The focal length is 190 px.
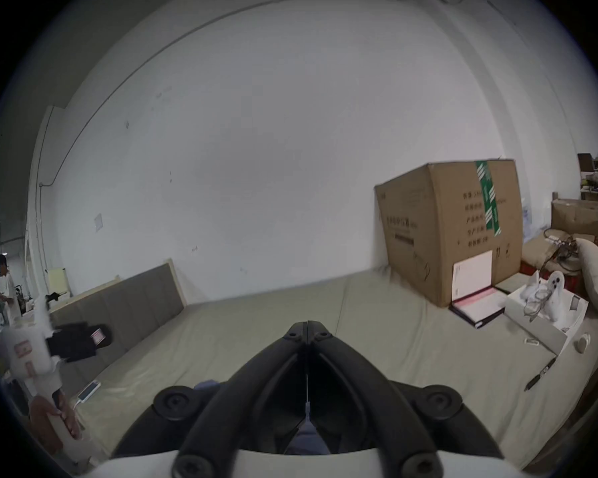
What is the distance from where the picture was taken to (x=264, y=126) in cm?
107.1

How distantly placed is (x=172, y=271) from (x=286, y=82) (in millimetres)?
1591

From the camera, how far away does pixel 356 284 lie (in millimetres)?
962

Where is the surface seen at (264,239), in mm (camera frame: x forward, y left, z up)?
(1166, 215, -2)

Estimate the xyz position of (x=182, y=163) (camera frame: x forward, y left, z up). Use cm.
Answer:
(115.3, 85.0, 55.2)

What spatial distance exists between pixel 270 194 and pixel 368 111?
0.840 meters

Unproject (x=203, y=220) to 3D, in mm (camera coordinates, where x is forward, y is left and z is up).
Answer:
(1190, 656, 127)

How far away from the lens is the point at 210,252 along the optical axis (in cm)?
121.3

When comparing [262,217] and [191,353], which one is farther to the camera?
[262,217]

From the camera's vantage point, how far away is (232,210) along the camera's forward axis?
45.73 inches

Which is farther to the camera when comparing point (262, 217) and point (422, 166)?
point (262, 217)

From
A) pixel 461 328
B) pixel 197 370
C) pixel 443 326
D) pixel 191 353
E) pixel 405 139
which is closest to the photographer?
pixel 461 328

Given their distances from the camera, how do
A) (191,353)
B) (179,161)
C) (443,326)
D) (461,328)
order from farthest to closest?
(179,161)
(191,353)
(443,326)
(461,328)

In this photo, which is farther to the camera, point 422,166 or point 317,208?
point 317,208

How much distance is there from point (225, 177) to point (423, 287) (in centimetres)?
125.6

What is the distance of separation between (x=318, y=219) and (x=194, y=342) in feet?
3.072

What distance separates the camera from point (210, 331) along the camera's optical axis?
782mm

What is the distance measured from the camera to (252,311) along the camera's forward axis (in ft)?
3.076

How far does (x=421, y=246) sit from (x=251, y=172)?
101.5 cm

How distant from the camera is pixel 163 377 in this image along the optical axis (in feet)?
1.465

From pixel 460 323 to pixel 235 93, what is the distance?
1.736 meters

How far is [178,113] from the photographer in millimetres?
1104

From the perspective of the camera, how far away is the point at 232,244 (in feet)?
3.906
